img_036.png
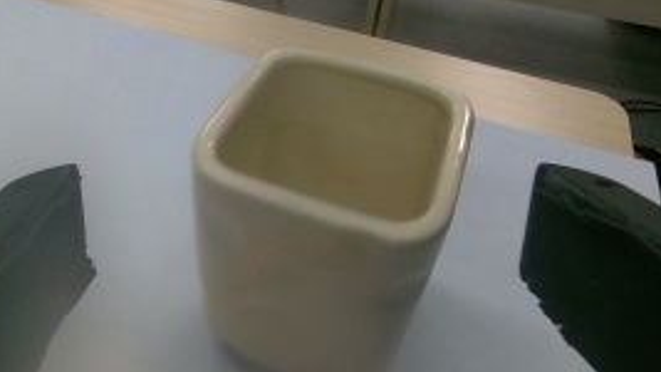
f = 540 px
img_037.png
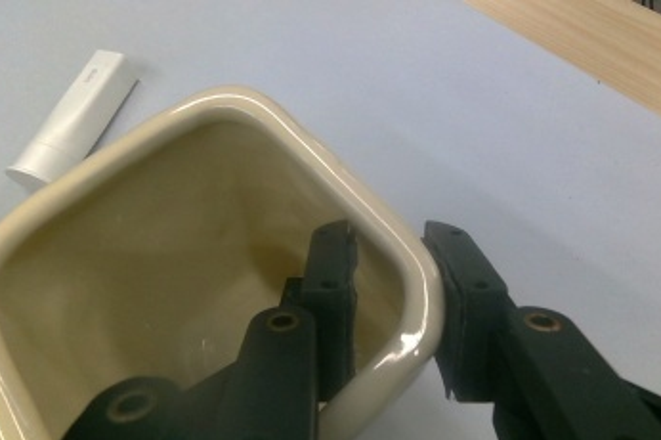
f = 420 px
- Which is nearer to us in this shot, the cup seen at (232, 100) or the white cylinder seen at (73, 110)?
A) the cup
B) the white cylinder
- A) the cup
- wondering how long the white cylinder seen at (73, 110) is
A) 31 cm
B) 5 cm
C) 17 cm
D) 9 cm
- D) 9 cm
